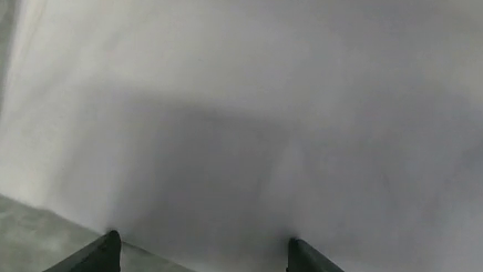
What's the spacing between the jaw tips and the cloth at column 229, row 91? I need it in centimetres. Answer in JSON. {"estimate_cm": 5.3}
